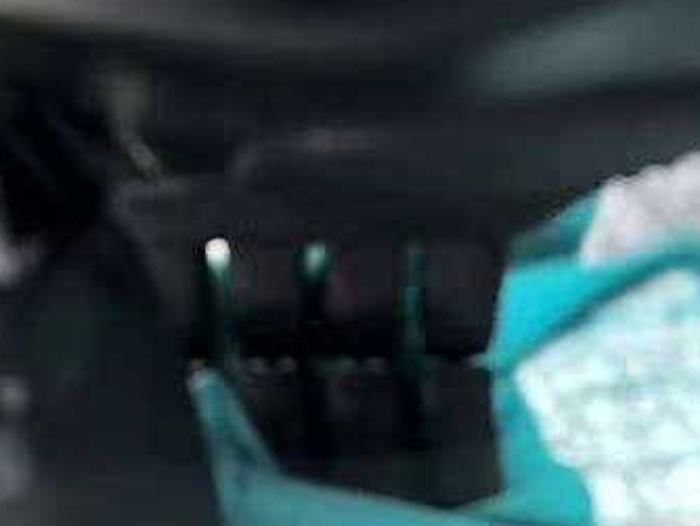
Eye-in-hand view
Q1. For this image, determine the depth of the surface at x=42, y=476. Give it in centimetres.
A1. 6.3 cm

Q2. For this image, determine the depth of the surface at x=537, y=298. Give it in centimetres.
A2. 19.5 cm

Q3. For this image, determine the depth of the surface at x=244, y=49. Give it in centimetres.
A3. 5.5 cm

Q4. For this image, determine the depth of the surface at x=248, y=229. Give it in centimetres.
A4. 7.9 cm

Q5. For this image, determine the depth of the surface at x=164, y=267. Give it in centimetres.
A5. 9.3 cm

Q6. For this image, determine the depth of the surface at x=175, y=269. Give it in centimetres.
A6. 9.5 cm

